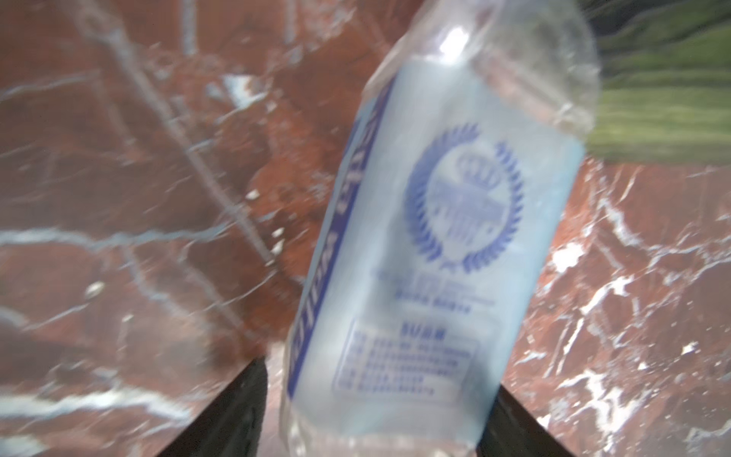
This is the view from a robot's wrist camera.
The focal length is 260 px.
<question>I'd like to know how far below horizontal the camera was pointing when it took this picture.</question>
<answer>About 71°</answer>
